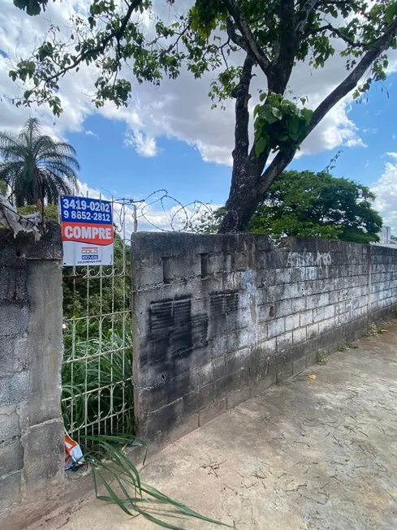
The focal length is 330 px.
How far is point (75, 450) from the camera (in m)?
1.833
